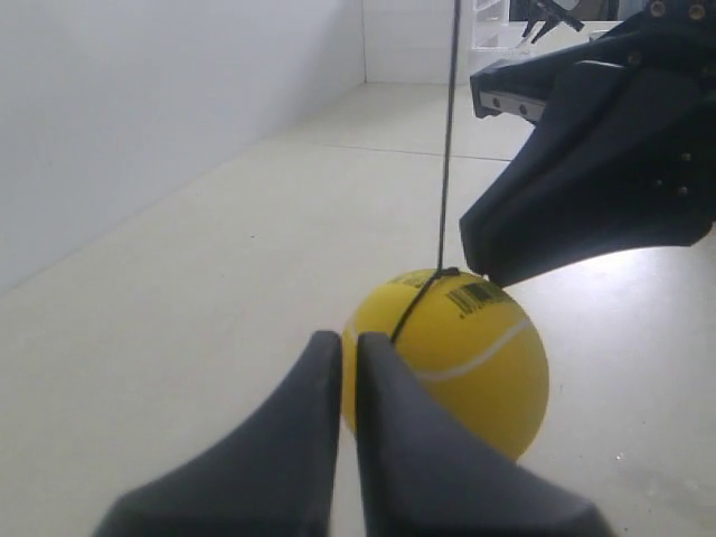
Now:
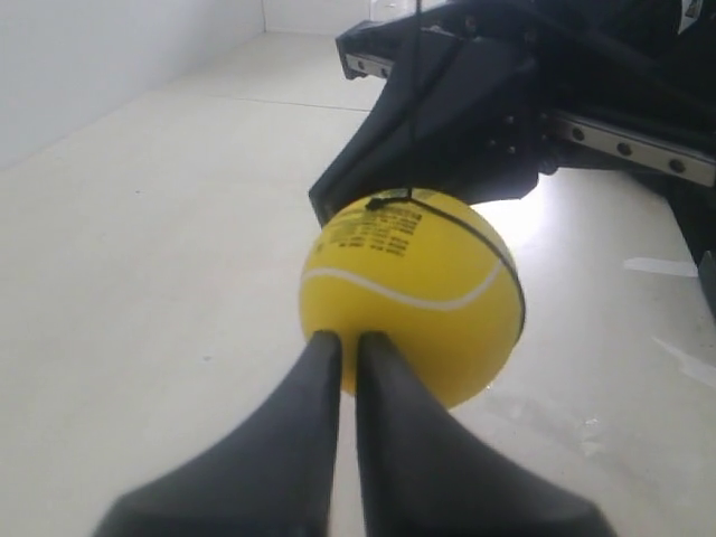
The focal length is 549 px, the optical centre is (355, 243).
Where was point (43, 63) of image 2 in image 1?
[174, 116]
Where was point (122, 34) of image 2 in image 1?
[242, 88]
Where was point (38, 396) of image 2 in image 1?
[165, 429]
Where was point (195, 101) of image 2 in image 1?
[303, 149]
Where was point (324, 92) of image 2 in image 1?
[427, 139]
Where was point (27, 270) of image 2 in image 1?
[155, 306]
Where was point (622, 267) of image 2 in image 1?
out of view
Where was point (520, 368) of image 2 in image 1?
[654, 439]
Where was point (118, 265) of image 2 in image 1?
[235, 305]
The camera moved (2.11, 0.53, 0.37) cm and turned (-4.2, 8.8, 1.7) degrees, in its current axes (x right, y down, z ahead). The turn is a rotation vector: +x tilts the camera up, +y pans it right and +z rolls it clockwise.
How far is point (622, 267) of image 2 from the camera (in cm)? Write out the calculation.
Same point in image 1: out of view, so can't triangulate
Estimated depth ≈ 45.6 cm
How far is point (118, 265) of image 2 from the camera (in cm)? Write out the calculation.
Same point in image 1: (235, 305)
Lens distortion: small
Corrected for the turn = (235, 305) rotated by (4.2, -8.8, -1.7) degrees = (145, 271)
Parallax in x = 145 - 118 = 27 px
Pixels from centre = 145 - 355 = -210 px
Depth = (focal length * move right - pixels from centre * move ahead) / parallax = (549 * 2.11 - (-210) * 0.37) / 27 = (1158.39 - (-77.7)) / 27 = 1236.09 / 27 = 45.8 cm
